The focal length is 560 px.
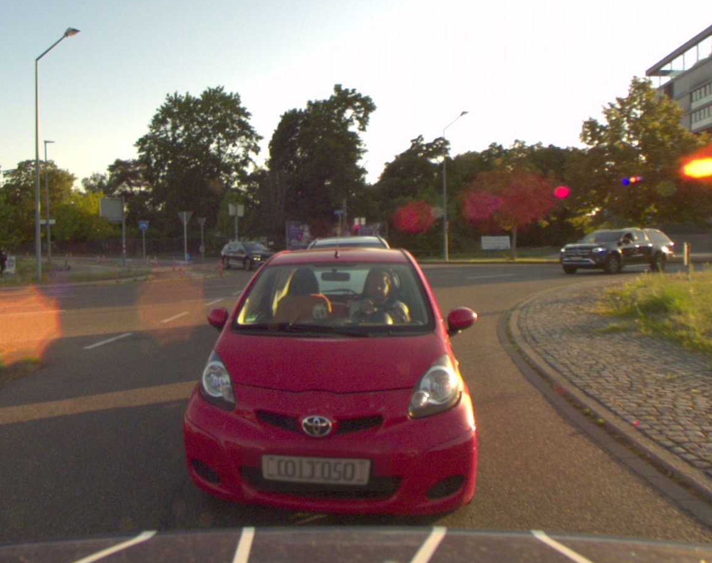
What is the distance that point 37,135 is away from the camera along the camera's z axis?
21.4 meters

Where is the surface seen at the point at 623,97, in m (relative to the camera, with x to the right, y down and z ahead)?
(18.34, -13.24, 44.10)

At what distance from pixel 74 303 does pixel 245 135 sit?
60.0 meters

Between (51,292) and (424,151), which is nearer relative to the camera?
(51,292)

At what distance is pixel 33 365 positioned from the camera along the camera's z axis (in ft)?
23.3

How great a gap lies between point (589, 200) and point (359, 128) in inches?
758

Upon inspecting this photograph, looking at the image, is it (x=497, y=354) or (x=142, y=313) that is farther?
(x=142, y=313)

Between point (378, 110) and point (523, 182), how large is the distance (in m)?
15.2

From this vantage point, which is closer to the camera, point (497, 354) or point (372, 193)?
point (497, 354)

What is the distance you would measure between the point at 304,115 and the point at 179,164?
59.3 ft

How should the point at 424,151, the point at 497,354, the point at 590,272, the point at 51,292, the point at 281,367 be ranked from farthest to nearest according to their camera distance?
the point at 424,151 > the point at 590,272 > the point at 51,292 > the point at 497,354 > the point at 281,367

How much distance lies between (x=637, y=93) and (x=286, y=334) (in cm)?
4747

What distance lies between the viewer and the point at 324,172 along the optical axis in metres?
49.2

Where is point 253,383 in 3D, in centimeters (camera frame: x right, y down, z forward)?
(-61, 58, 321)

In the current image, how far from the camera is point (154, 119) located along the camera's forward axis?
6372 cm

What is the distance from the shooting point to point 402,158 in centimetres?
7191

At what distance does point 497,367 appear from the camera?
7.49m

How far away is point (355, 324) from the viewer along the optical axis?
15.3 ft

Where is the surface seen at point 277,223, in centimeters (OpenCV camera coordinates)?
(-763, -527, 5090)

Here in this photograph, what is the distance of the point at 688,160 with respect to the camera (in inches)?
1622

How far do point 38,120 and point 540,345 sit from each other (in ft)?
71.3

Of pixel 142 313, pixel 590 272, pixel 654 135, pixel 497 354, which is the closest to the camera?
pixel 497 354

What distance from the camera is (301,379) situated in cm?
320
